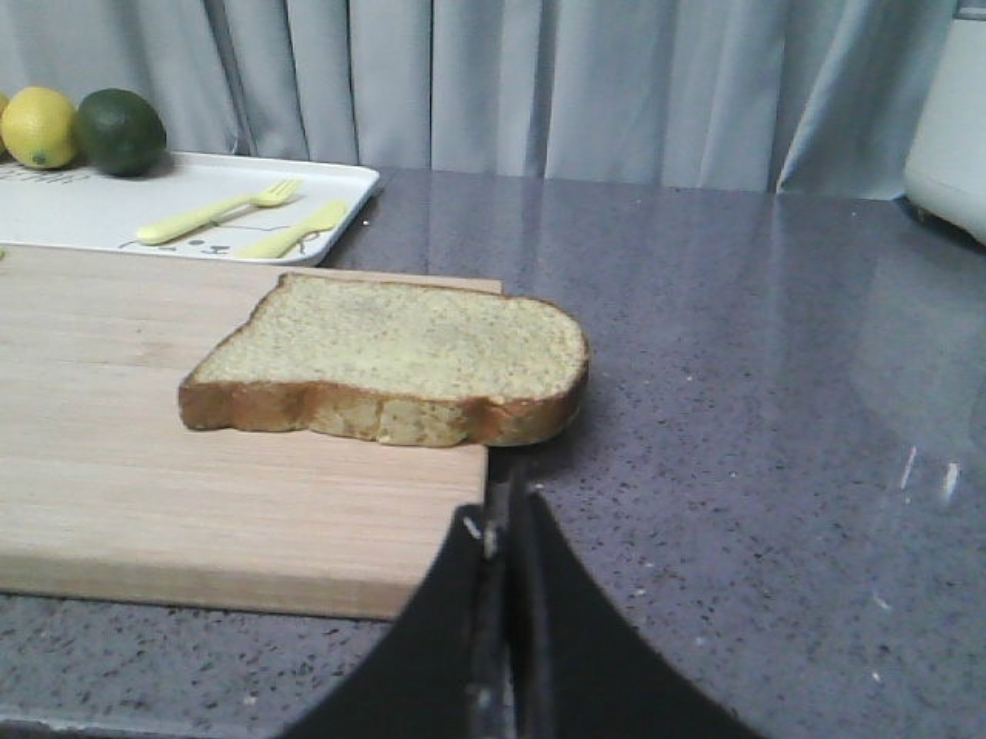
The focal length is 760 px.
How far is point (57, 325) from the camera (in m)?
0.336
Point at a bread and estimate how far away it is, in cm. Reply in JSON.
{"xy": [392, 361], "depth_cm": 28.3}
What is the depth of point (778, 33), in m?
0.663
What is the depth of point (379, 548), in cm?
21.6
